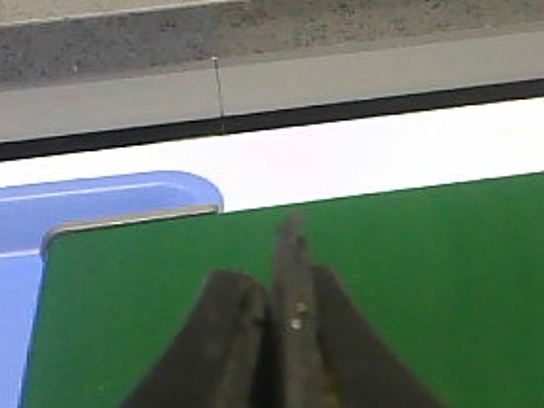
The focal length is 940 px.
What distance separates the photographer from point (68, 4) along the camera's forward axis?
1.856ft

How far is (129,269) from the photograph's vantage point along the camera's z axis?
40.2 centimetres

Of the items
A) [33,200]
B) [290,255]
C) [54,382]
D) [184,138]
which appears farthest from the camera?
[184,138]

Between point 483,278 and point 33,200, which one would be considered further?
point 33,200

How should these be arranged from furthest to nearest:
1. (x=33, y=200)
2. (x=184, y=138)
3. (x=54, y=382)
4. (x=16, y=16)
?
(x=184, y=138) → (x=16, y=16) → (x=33, y=200) → (x=54, y=382)

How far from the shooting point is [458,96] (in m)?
0.622

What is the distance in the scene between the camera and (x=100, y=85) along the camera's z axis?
58.8 centimetres

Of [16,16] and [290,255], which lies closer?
[290,255]

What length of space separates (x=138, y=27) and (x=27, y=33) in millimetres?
66

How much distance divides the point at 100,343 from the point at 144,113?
262 millimetres

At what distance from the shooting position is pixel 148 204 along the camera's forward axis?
20.13 inches

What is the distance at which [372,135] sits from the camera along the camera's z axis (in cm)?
59.5

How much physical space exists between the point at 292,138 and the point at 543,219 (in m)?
0.227

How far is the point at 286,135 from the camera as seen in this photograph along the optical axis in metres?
0.605

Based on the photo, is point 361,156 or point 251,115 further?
point 251,115

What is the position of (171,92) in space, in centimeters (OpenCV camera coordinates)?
(-6.4, -7.1, 59.6)

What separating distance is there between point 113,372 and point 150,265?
0.193 feet

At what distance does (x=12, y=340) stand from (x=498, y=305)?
23.9 cm

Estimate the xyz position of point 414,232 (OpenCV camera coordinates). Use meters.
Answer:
(0.061, 0.012, 0.404)

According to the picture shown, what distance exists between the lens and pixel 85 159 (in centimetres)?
60.2

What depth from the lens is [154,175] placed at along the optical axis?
20.45 inches

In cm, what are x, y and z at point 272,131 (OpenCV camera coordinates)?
(0.1, -4.7, 61.1)
